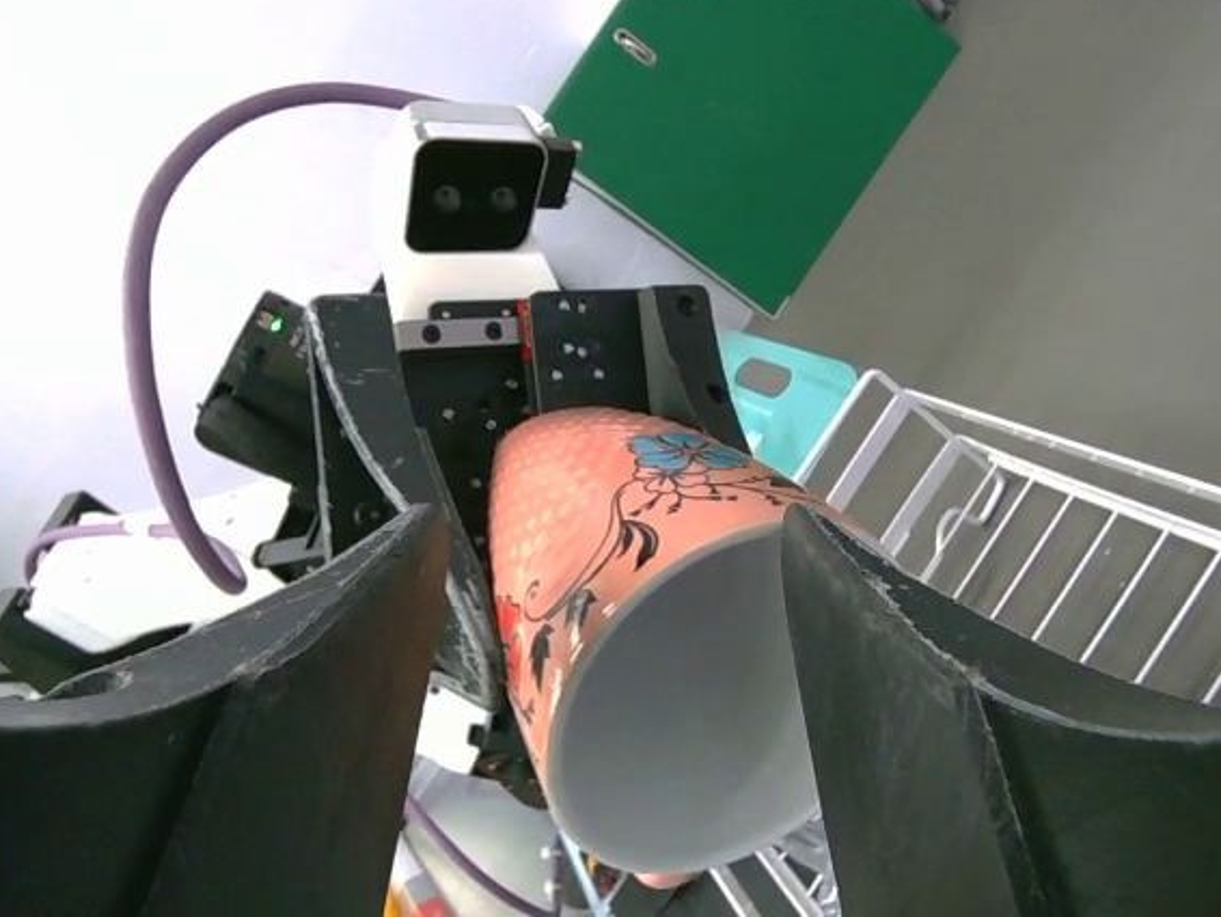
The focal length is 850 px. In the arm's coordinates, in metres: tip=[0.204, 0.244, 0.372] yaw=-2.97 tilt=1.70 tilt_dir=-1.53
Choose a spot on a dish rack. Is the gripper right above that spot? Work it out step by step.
Dish rack: at (1178, 583)
Where the gripper would land: (681, 565)
Gap right in the image ≈ 0.030 m
Gap up in the image ≈ 0.162 m (as if seen from straight overhead; perspective puts the point's pixel below the landing spot)
Image right, in the arm's axes = (cos(yaw), sin(yaw)) = (cos(-2.97), sin(-2.97)) = (-0.985, -0.171)
Image up, in the arm's axes = (-sin(yaw), cos(yaw)) = (0.171, -0.985)
Move = gap right * image right + gap up * image up = 0.030 * (-0.985, -0.171) + 0.162 * (0.171, -0.985) = (-0.002, -0.165) m
Target = tip + move = (0.204, 0.244) + (-0.002, -0.165) = (0.202, 0.079) m
Length of the move = sqrt((-0.002)^2 + (-0.165)^2) = 0.165 m
Lined up (within 0.02 m)? 0.165 >= 0.02, so no
